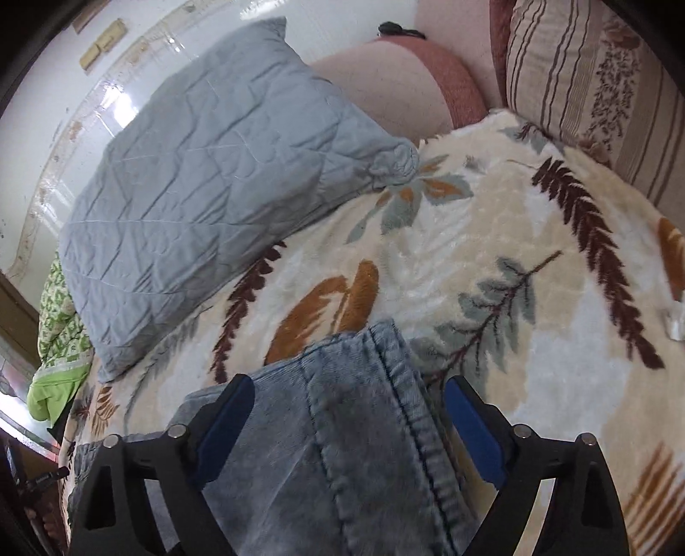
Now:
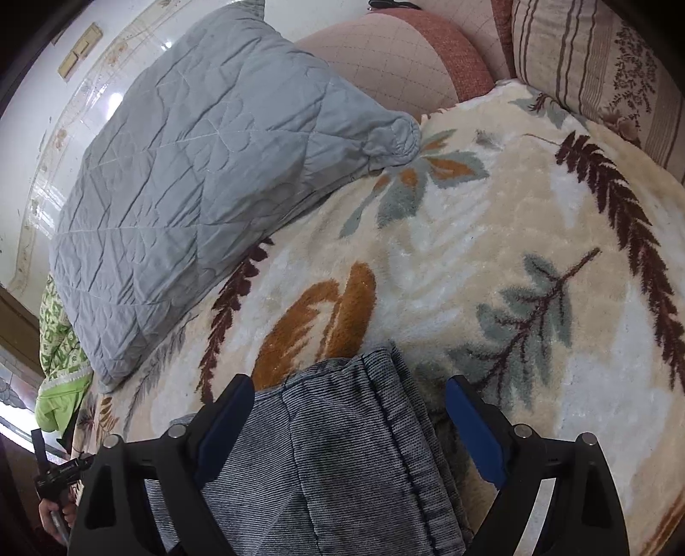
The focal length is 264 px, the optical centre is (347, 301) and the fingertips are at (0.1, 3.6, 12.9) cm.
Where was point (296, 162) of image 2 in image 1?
[313, 176]
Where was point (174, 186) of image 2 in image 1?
[202, 187]
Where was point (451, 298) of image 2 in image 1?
[438, 288]
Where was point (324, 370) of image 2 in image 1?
[338, 338]
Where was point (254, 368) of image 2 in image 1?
[270, 347]
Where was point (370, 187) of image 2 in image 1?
[373, 202]
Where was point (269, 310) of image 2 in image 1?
[285, 299]
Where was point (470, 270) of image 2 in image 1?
[454, 268]
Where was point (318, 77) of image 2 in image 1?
[336, 104]
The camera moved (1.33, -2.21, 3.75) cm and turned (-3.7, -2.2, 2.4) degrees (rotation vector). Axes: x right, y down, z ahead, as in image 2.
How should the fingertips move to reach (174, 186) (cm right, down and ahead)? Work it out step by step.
Match in image 1: (202, 187)
Lens distortion: too large to triangulate
Estimated depth ≈ 20.3 cm
Right of the camera ≈ -17.4 cm
Down from the camera ≈ -11.6 cm
Offset = (right, down, depth) - fingertips = (-17.4, -11.6, 20.3) - (0.1, 3.6, 12.9) = (-17.5, -15.2, 7.4) cm
Would the fingertips close on that exact spot? no
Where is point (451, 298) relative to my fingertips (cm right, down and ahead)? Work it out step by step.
Match in image 1: (438, 288)
Lens distortion: small
With the camera's turn undone = (438, 288) rotated by (3.7, 2.2, -2.4) degrees = (449, 266)
Shift in y = 266 - 298 = -32 px
Pixels from centre = 266 - 301 = -35 px
Depth = (focal length · move down - pixels from centre · move ahead) / shift = (264 · (-2.21) - (-35) · 3.75) / (-32) = (-583.44 - (-131.25)) / (-32) = -452.19 / (-32) = 14.1 cm
Right of the camera ≈ 5.9 cm
Down from the camera ≈ -0.2 cm
Offset = (right, down, depth) - fingertips = (5.9, -0.2, 14.1) - (0.1, 3.6, 12.9) = (5.8, -3.8, 1.2) cm
Would the fingertips close on that exact spot? no
